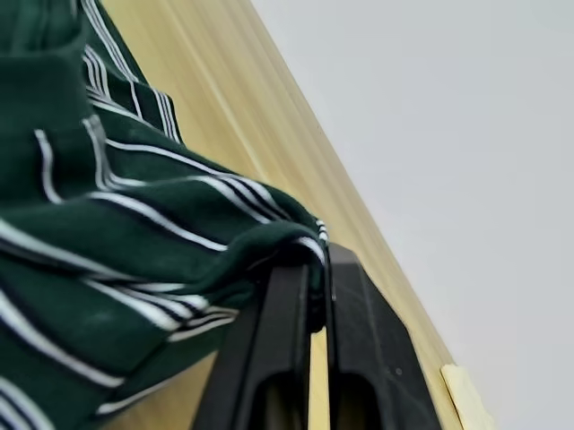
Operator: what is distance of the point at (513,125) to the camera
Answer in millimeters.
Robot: Somewhere near 431 mm.
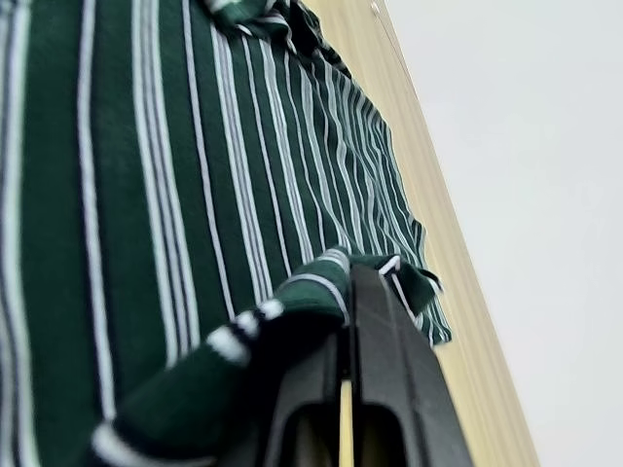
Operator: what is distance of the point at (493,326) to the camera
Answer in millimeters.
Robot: Somewhere near 599 mm.
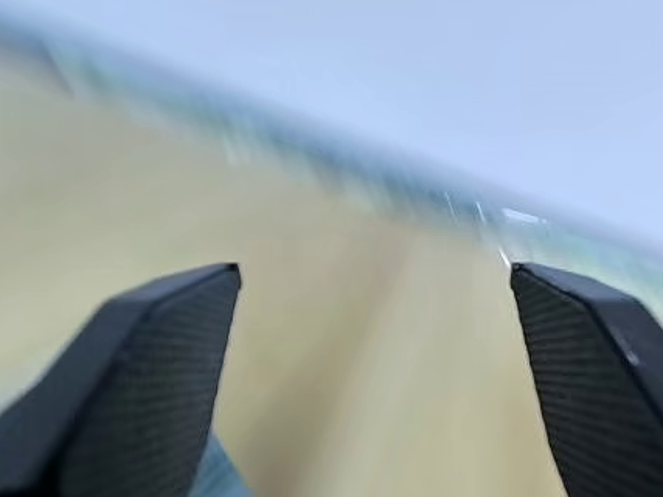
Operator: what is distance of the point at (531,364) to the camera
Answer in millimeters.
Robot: Somewhere near 92 mm.
